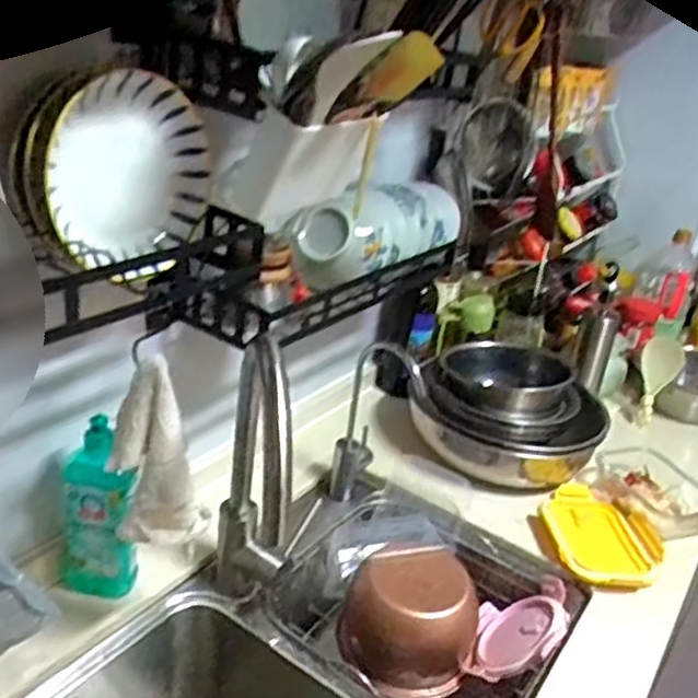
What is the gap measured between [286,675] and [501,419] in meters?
0.453

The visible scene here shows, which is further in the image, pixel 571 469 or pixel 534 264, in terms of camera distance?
pixel 534 264

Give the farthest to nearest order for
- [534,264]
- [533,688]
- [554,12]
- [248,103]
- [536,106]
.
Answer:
[534,264] > [536,106] > [554,12] > [533,688] > [248,103]

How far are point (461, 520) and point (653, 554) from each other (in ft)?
0.832

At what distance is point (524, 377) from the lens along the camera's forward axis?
1.141 m

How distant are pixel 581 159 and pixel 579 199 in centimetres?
15.5

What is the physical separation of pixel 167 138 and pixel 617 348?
1.060 metres

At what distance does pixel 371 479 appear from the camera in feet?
3.481

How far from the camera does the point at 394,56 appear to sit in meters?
0.624

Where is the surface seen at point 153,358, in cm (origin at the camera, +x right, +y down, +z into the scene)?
(-16.7, 0.8, 63.0)

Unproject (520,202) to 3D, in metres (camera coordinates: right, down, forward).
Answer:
(0.289, -0.246, 1.242)

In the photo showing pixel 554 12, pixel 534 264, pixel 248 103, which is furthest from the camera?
pixel 534 264

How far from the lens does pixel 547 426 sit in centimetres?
106.0

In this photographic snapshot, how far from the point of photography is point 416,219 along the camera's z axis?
98.0cm

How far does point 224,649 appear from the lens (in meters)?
0.840

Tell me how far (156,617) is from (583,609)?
50.7 centimetres

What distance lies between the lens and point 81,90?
1.913ft

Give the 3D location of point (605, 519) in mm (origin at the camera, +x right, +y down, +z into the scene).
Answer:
(357, 237, 1025)

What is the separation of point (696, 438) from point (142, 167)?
46.29 inches

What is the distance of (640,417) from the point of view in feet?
4.278

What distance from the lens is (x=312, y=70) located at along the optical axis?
1.837ft

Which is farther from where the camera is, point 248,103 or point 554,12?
point 554,12

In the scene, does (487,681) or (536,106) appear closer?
(487,681)
